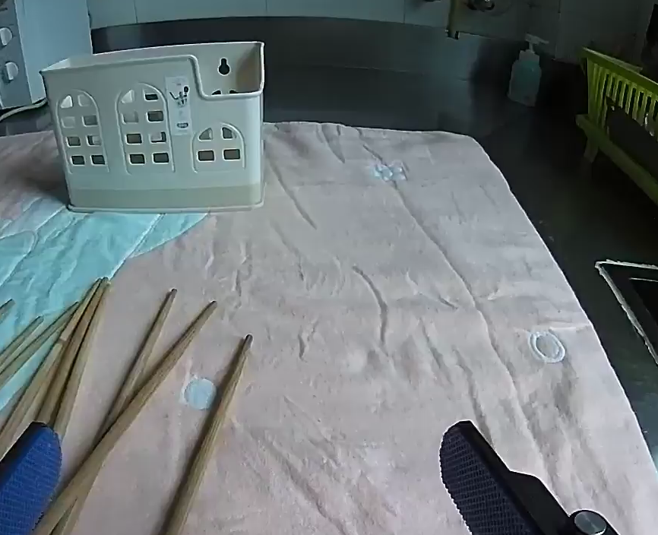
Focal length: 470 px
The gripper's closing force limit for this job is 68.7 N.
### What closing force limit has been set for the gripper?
68.7 N

### checking depth order, the point at <39, 344> or the point near <165, 128> nearer the camera? Return JSON.
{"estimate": "point at <39, 344>"}

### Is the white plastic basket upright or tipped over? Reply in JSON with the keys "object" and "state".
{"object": "white plastic basket", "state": "upright"}

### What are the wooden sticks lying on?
They are lying on a wrinkled, pale pinkish cloth with a light blue area, spread over a dark countertop.

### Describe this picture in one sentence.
Two gripper fingers reach over a wrinkled cloth on a dark counter, where several wooden chopstick-like sticks lie in front of a white plastic basket, with a pump bottle and a yellow-green rack in the background.

